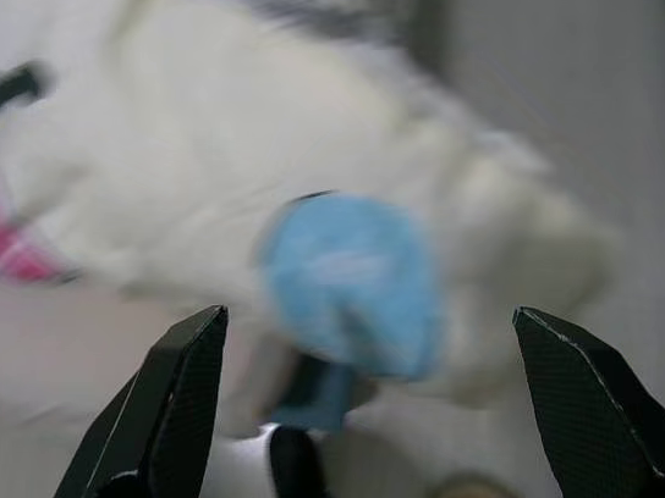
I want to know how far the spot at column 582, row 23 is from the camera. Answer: It's roughly 881mm from the lens.
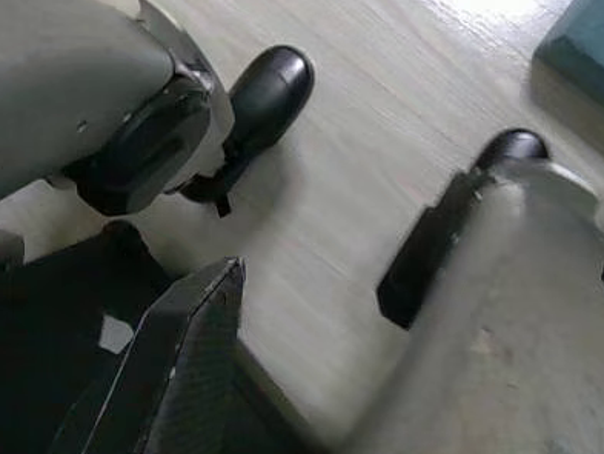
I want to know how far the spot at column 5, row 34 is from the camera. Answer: It's roughly 206mm from the lens.
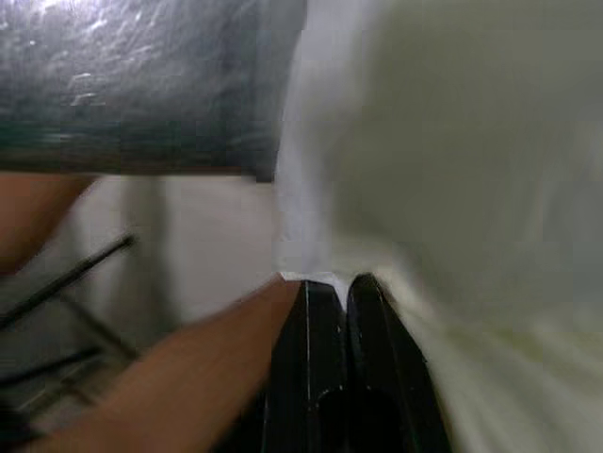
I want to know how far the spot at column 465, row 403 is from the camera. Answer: It's roughly 89mm from the lens.
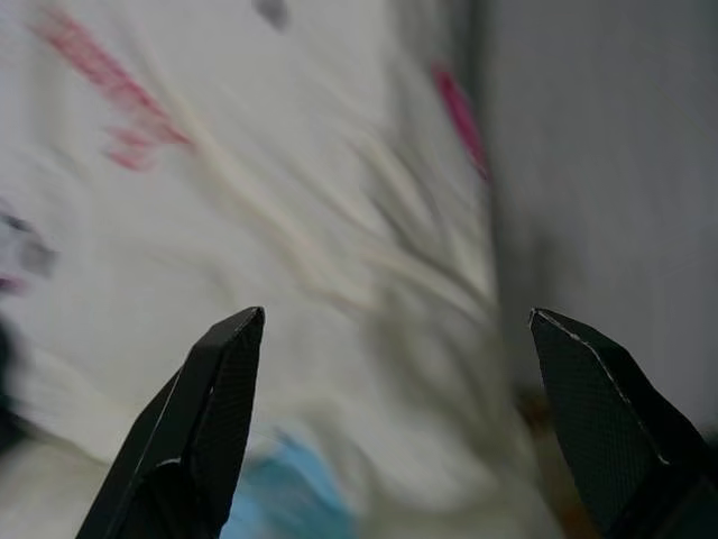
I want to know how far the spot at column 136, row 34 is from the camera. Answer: It's roughly 275mm from the lens.
